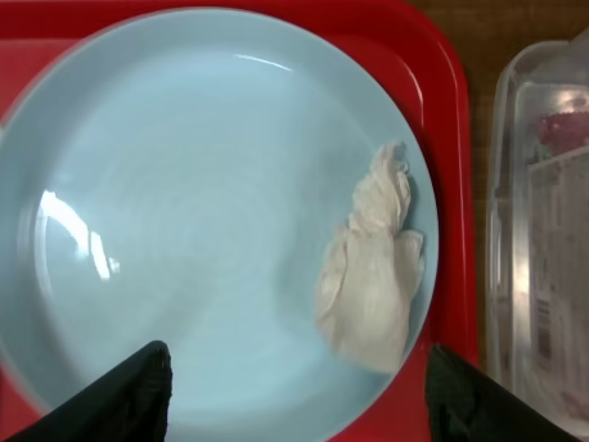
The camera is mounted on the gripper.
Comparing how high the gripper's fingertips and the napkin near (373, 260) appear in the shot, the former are lower.
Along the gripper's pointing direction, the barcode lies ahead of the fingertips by 5.2 cm.
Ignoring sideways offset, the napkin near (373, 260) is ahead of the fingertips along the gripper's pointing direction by 7.2 cm.
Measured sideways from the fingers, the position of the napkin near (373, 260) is 3.0 cm right.
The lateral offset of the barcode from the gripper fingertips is 8.9 cm right.
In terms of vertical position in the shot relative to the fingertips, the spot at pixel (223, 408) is further down.
